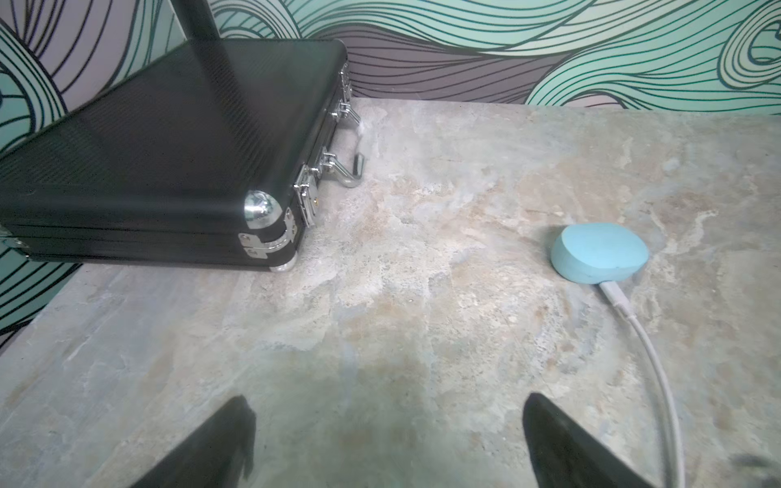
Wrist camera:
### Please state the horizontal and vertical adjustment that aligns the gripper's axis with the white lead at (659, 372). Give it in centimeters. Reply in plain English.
To center the white lead at (659, 372) on the tool axis, the gripper moves 16.1 cm right and 4.5 cm down.

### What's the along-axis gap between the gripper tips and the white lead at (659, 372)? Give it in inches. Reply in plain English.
The forward distance from the fingertips along the tool axis to the white lead at (659, 372) is 2.0 in.

